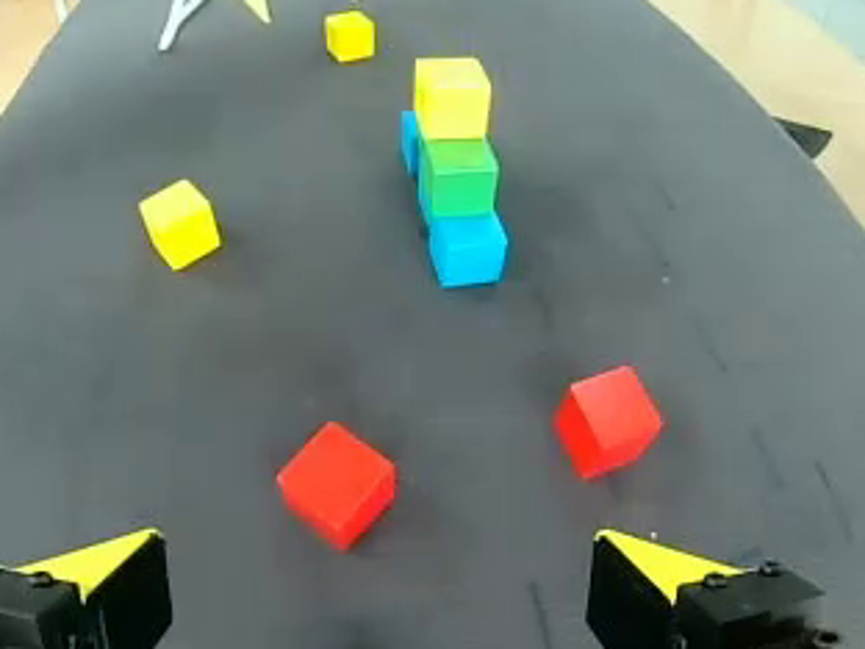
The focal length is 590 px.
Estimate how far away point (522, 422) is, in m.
0.246
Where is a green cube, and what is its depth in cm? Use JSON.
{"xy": [458, 167], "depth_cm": 25.6}
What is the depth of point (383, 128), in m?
0.374
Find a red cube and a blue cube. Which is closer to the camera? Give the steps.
Red cube: pixel (336, 481), depth: about 19.8 cm
Blue cube: pixel (467, 242), depth: about 27.0 cm
Compare the depths: 19.8 < 27.0
Closer to the camera: red cube
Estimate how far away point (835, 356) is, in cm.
27.0
